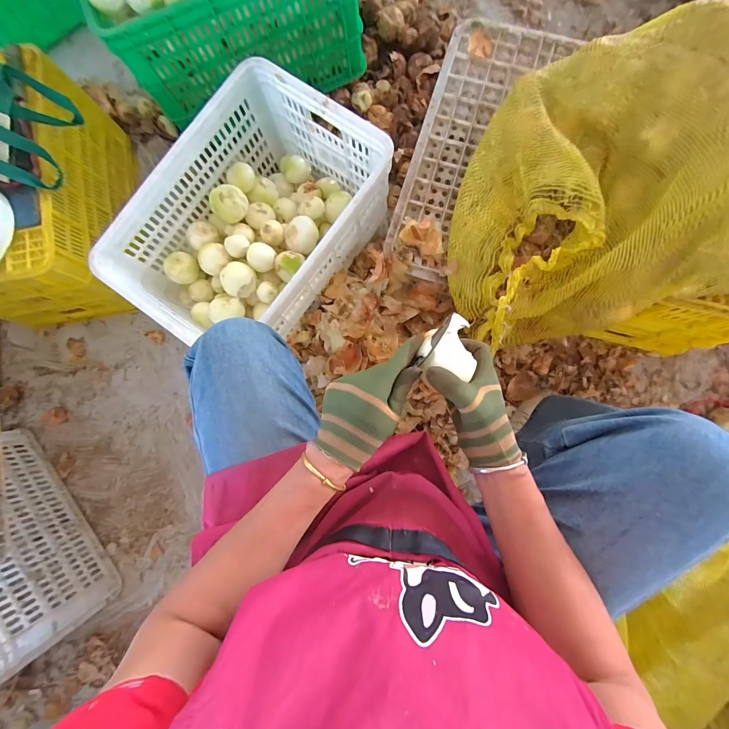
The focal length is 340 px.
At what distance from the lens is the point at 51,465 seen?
82.3cm

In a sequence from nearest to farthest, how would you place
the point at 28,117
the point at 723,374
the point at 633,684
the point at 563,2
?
the point at 633,684 < the point at 28,117 < the point at 723,374 < the point at 563,2

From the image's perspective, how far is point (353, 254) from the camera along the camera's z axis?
77.6 cm

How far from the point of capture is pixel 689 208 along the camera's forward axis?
43.1 cm

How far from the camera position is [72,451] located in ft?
2.771

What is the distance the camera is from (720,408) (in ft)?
2.465

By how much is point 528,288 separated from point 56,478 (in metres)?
1.107

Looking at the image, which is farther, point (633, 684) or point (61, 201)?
point (61, 201)

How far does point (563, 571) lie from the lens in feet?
1.091

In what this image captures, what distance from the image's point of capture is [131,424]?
857 mm

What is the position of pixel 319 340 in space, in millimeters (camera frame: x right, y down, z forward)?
(-94, -51, 714)

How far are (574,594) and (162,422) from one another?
2.950 ft

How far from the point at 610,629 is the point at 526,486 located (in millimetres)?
145

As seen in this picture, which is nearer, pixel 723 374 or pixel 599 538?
pixel 599 538

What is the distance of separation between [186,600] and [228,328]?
31.8 centimetres

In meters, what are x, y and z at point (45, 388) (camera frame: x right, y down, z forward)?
(-0.795, 0.061, 0.854)

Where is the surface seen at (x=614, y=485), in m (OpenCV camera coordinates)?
(0.254, 0.123, 0.348)

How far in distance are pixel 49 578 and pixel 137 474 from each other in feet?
0.795

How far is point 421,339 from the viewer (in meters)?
0.386

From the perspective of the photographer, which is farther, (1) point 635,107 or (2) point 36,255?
(2) point 36,255

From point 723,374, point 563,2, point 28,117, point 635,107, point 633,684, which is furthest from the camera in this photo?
point 563,2

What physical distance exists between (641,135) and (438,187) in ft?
0.937

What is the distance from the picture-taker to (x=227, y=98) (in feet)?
2.091
